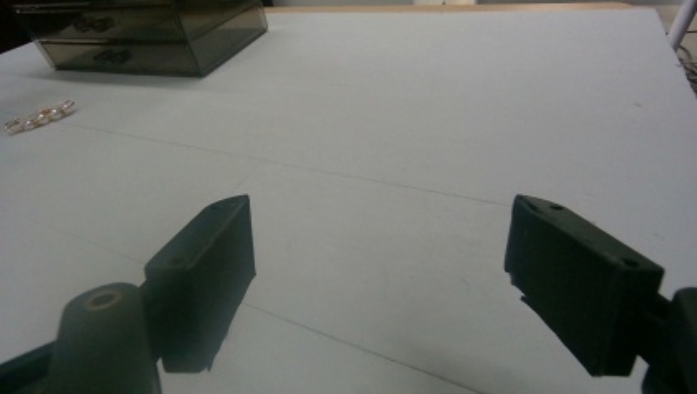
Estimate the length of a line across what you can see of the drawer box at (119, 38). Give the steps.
True span ≈ 25.2 cm
Edge pixels: (33, 38), (257, 38)
Apparent span = 257 − 33 = 224 px
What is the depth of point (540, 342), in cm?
13.0
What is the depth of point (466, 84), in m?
0.276
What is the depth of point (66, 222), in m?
0.214
